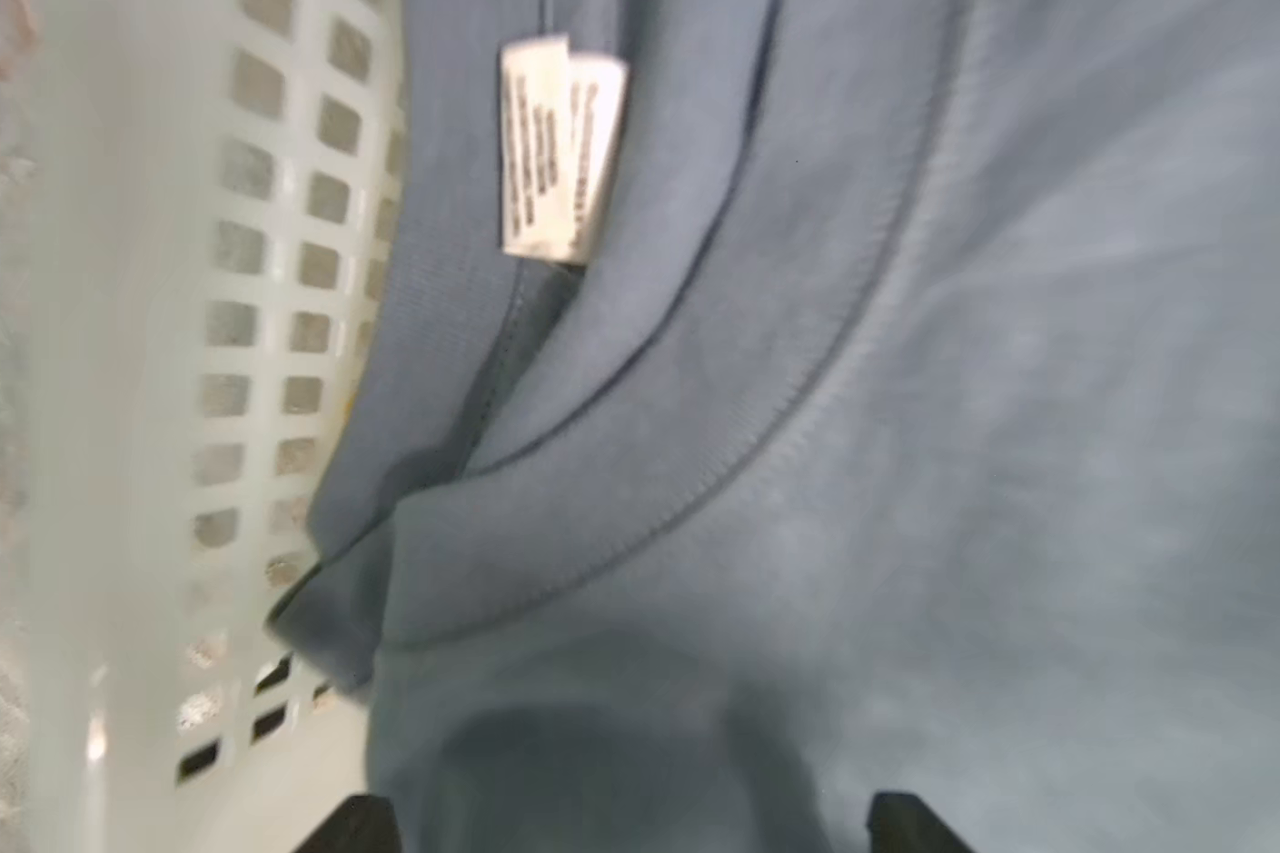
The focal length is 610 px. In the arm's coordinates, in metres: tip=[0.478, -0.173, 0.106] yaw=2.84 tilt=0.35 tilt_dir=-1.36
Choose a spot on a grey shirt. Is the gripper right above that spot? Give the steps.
Grey shirt: at (982, 471)
Going straight down, the gripper lands at: (650, 746)
Gap right in the picture ≈ 0.052 m
Gap up in the picture ≈ 0.050 m
Picture right, in the arm's axes = (cos(yaw), sin(yaw)) = (cos(2.84), sin(2.84)) = (-0.955, 0.297)
Picture up, in the arm's axes = (-sin(yaw), cos(yaw)) = (-0.297, -0.955)
Move = gap right × picture right + gap up × picture up = 0.052 × (-0.955, 0.297) + 0.050 × (-0.297, -0.955) = (-0.065, -0.032) m
Goal = tip + move = (0.478, -0.173) + (-0.065, -0.032) = (0.413, -0.205) m
Length of the move = √((-0.065)² + (-0.032)²) = 0.072 m
Lined up (within 0.02 m)? 0.072 ≥ 0.02, so no
